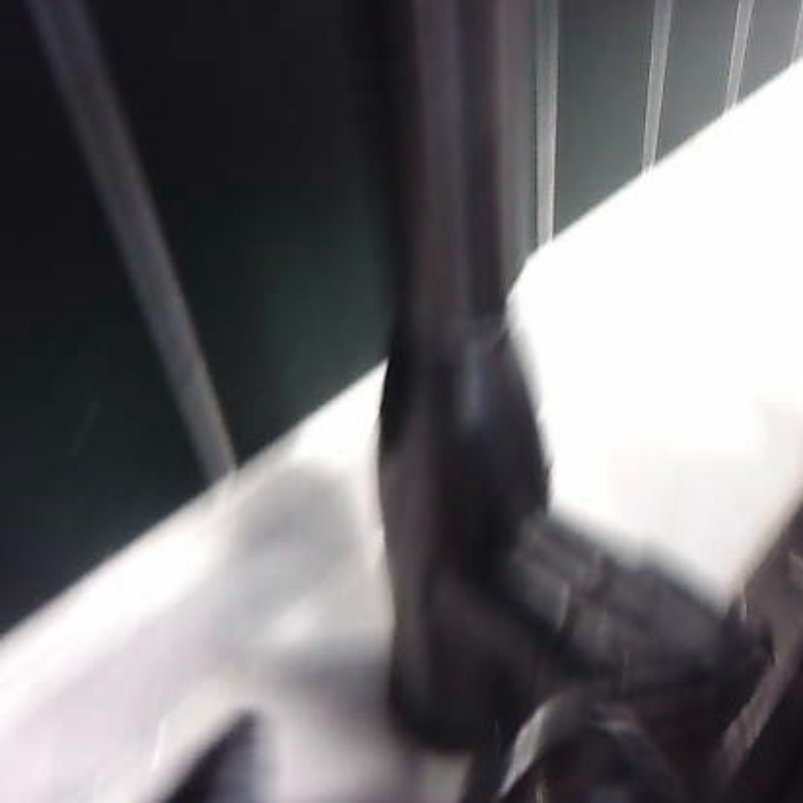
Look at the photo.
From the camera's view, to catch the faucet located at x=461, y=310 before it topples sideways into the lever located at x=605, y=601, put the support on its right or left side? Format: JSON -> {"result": "right"}
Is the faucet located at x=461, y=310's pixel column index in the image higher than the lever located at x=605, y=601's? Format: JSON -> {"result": "no"}
